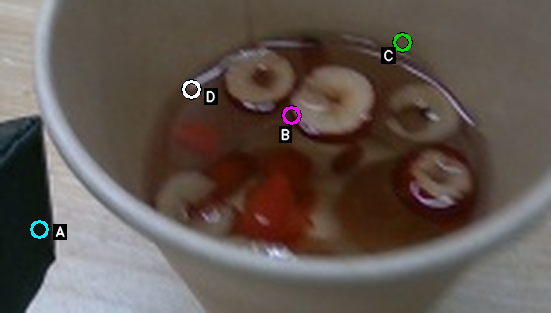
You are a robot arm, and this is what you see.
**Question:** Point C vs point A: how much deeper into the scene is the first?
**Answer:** Roughly 4.2 cm farther from the camera.

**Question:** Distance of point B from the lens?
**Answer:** I'd estimate 12.8 cm.

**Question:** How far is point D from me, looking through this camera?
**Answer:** I'd estimate 13.2 cm.

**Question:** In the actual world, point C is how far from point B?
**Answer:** Straight line: 2.8 cm.

